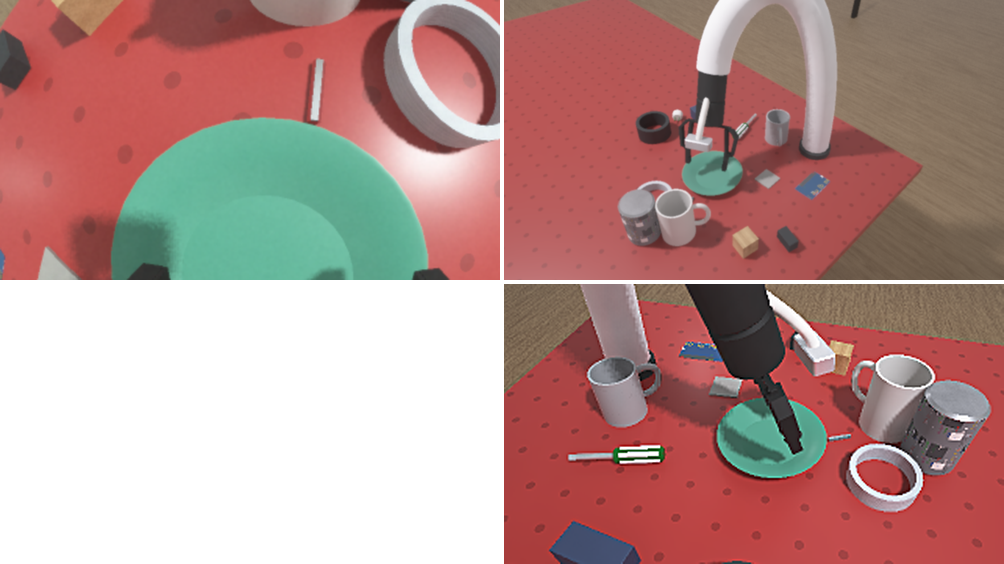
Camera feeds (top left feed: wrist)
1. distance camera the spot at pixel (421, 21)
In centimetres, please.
13.8 cm.
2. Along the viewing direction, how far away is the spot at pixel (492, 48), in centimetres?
12.3 cm.
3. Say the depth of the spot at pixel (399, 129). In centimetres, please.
13.4 cm.
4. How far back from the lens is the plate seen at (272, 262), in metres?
0.126 m.
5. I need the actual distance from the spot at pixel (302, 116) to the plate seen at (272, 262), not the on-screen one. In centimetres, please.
7.5 cm.
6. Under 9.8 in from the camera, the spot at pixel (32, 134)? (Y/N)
Y.
